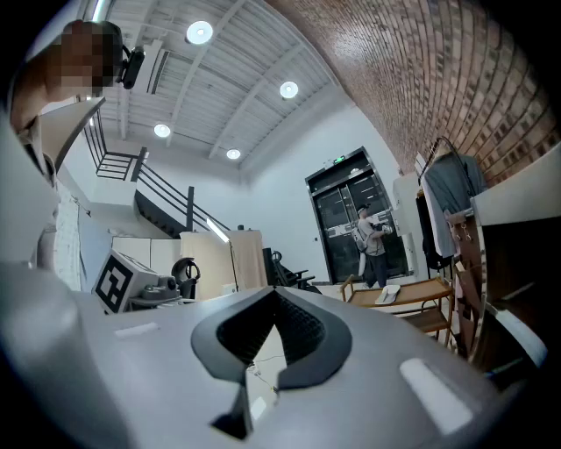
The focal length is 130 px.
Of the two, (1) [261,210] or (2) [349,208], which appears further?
(1) [261,210]

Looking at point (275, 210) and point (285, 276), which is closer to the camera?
point (285, 276)

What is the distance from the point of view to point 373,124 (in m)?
2.488

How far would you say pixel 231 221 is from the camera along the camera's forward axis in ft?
16.027

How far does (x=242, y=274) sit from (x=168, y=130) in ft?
15.731

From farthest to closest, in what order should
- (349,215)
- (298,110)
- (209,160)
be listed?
(209,160) → (298,110) → (349,215)

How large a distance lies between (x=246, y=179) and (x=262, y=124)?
2.568 meters

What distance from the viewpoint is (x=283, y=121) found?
14.901 feet

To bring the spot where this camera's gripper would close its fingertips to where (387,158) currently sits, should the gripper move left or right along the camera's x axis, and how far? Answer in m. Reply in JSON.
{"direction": "right", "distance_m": 2.667}

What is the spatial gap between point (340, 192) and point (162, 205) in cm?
509.9

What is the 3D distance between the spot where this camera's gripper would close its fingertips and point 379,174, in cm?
374.8

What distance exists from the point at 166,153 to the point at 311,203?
18.216 feet

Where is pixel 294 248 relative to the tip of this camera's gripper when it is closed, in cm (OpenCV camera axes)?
(52.6, 80.9, 410.9)

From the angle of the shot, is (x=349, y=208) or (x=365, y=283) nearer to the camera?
(x=365, y=283)

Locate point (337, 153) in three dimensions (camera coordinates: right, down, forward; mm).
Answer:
(1697, -1983, 3385)

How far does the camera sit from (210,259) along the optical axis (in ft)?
8.413

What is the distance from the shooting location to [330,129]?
136.75 inches

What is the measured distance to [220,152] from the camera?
5167mm

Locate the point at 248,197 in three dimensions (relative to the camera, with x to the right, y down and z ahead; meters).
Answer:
(-1.331, -1.095, 5.859)

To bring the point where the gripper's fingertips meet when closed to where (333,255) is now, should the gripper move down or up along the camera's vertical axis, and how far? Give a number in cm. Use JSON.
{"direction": "down", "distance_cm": 89.7}

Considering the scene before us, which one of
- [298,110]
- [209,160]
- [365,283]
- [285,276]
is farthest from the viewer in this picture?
[209,160]

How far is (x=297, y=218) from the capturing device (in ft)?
13.766

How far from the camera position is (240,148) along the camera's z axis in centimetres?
531.4

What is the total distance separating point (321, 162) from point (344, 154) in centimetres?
71.2

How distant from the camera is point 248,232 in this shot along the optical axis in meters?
3.204

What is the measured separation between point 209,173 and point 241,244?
11.919 feet

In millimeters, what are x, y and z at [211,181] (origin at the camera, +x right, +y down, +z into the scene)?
(-2628, -1623, 4831)
